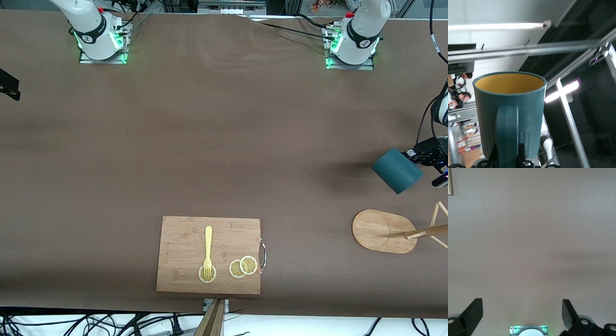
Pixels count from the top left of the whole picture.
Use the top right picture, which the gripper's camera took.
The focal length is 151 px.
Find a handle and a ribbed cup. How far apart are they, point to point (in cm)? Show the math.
Handle: at (507, 132), depth ≈ 11.5 cm
Ribbed cup: at (521, 112), depth ≈ 13.1 cm
Offset in the image plane ≈ 1.7 cm
Depth offset = 13.1 - 11.5 = 1.6 cm
Distance = sqrt(offset in the image plane^2 + depth offset^2) = sqrt(1.7^2 + 1.6^2) = 2.3 cm
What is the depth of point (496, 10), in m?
2.658
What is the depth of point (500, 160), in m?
0.126
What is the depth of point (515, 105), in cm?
12.7
